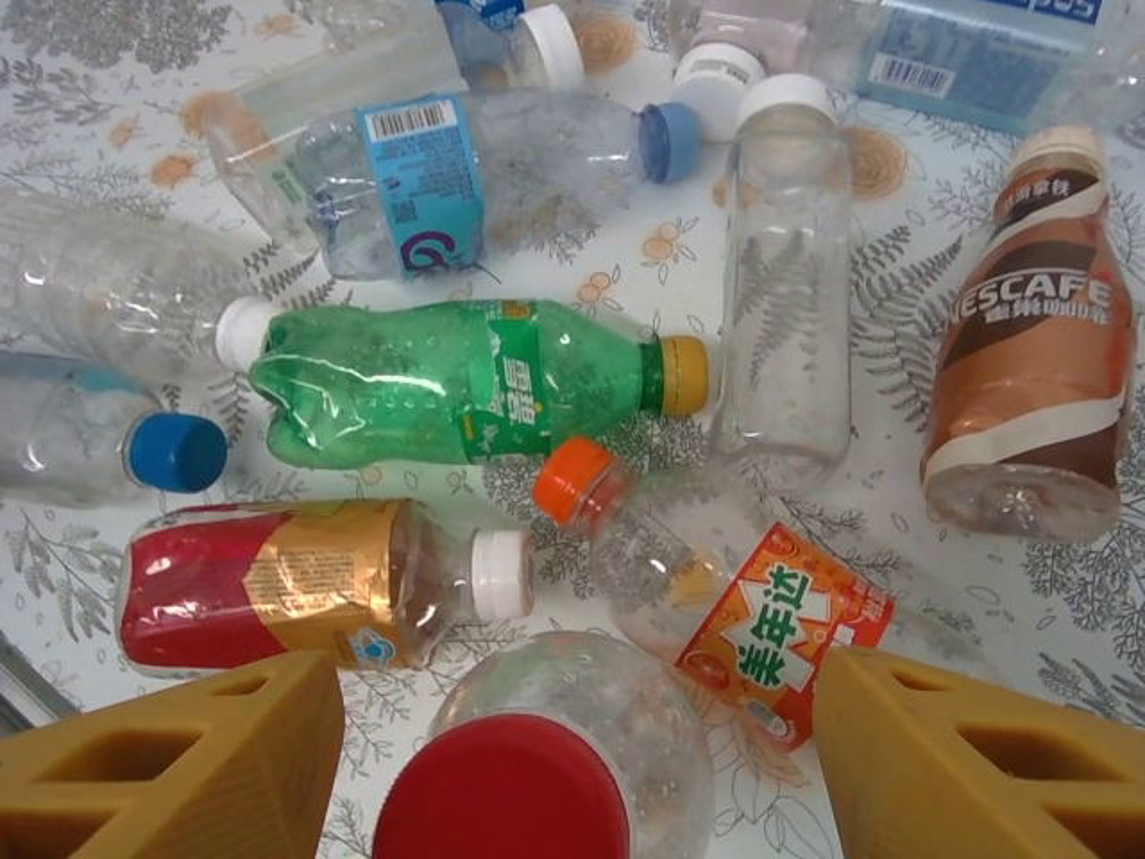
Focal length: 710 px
Question: The green bottle at (482, 380) width?
A. 0.06 m
B. 0.09 m
C. 0.03 m
Answer: A

Question: Give me the range from the camera to the green bottle at (482, 380).
A. 0.24 m
B. 0.16 m
C. 0.35 m
D. 0.11 m
Answer: A

Question: How long would the green bottle at (482, 380) be if I held it up to a ruler?
A. 0.34 m
B. 0.08 m
C. 0.16 m
Answer: C

